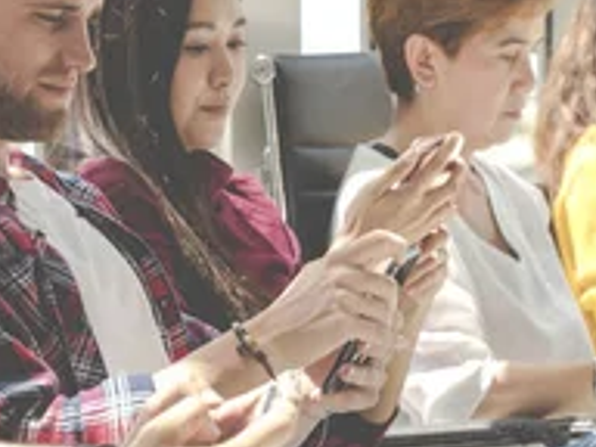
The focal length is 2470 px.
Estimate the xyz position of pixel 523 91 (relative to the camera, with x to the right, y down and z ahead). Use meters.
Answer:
(0.31, -0.18, 3.43)

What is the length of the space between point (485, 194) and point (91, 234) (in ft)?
3.29

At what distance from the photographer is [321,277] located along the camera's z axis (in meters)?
2.31

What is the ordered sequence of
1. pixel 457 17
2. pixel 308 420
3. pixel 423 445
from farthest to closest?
pixel 457 17 > pixel 423 445 > pixel 308 420

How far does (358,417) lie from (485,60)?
2.67 ft

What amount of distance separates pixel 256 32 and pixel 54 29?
192 centimetres

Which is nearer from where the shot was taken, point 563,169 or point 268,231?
point 268,231

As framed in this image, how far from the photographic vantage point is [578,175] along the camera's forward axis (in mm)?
3666

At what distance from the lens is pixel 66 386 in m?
2.16

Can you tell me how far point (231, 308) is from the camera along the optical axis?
267 centimetres

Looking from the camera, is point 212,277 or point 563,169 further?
point 563,169

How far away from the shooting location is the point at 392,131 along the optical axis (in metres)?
3.44

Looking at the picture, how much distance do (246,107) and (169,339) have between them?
152 cm

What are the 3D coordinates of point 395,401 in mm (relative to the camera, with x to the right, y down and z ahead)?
(108, 196, 2714)

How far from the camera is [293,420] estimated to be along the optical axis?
1739 millimetres

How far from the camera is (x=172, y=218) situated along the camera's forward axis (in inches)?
105

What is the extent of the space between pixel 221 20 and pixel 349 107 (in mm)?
599

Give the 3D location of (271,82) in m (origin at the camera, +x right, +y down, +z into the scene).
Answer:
(-0.04, -0.19, 3.40)

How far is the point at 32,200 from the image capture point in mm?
2340

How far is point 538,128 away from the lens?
153 inches

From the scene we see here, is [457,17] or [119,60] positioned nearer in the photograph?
[119,60]

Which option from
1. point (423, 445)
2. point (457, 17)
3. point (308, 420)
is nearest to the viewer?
point (308, 420)

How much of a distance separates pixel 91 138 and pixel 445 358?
2.01ft
